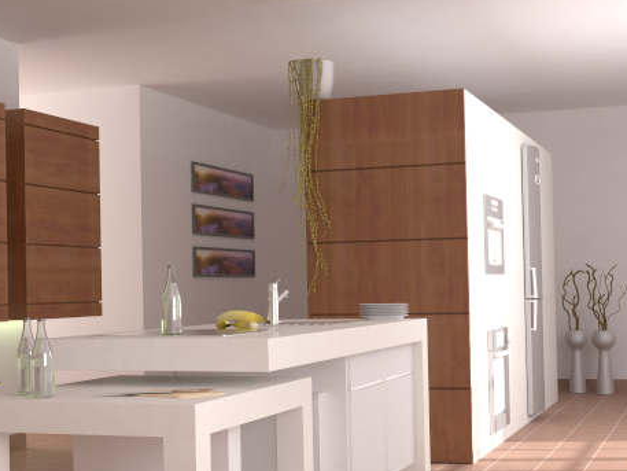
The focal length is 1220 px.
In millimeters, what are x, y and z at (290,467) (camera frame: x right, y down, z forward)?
(-79, 780, 4085)

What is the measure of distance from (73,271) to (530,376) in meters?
3.22

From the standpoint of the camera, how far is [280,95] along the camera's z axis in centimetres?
979

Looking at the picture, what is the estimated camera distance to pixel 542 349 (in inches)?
344

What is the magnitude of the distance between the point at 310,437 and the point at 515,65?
5.20 metres

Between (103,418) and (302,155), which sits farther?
(302,155)

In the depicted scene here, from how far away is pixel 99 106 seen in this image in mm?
9188

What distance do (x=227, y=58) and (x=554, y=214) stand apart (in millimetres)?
4130

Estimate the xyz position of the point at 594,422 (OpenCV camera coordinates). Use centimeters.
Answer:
(191, 127, 842)

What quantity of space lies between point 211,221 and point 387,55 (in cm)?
271

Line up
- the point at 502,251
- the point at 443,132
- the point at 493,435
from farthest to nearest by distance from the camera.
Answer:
the point at 502,251, the point at 493,435, the point at 443,132

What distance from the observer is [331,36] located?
756 cm

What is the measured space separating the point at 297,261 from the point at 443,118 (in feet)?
17.6

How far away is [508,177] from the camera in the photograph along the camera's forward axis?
7.93 meters

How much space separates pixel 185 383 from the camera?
3.94m

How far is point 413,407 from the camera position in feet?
18.3

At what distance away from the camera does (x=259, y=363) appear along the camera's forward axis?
3.68 meters

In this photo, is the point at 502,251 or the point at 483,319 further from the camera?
the point at 502,251

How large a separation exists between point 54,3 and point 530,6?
2.63m

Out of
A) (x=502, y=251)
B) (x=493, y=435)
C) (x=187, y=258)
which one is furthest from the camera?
(x=187, y=258)

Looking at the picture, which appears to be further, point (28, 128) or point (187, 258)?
point (187, 258)

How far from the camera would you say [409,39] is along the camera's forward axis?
25.4ft

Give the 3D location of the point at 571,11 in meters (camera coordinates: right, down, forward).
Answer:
(1.47, -1.28, 7.11)
